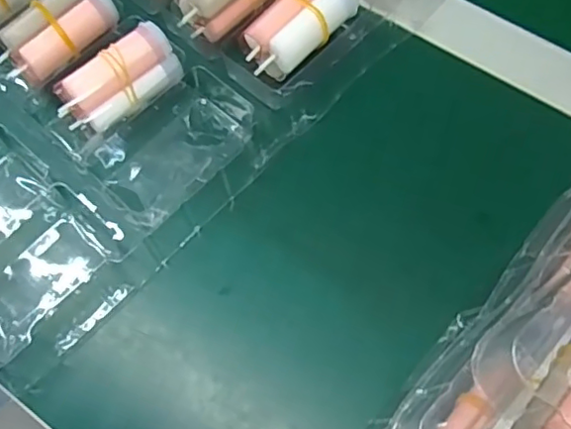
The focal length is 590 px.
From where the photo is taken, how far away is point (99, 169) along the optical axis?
12.38 inches

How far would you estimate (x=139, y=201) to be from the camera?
1.022 ft

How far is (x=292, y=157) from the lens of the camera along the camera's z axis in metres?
0.324

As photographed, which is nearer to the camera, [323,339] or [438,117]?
[323,339]

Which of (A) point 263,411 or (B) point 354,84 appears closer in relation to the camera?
(A) point 263,411

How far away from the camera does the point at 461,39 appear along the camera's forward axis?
357 millimetres

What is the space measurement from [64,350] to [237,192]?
11.8cm

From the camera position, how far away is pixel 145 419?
10.66 inches

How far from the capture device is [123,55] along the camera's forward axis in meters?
0.309

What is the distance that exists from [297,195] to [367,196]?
3.7 centimetres

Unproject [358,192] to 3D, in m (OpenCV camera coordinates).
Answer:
(0.038, -0.011, 0.316)

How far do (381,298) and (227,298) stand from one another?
0.251 feet

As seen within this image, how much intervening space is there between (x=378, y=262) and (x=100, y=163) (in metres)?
0.157

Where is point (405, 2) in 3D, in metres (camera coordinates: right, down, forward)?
(0.071, -0.126, 0.364)

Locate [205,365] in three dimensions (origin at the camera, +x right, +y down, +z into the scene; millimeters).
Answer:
(-39, 73, 279)

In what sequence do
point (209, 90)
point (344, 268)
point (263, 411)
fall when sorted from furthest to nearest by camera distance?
1. point (209, 90)
2. point (344, 268)
3. point (263, 411)

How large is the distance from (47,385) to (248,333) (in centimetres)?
9.9

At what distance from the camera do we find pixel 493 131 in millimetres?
330

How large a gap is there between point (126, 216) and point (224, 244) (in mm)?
53

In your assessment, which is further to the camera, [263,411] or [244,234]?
[244,234]

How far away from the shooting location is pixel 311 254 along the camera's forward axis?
0.991 feet

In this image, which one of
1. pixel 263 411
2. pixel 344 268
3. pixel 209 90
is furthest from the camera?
pixel 209 90

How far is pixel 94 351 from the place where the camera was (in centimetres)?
27.8
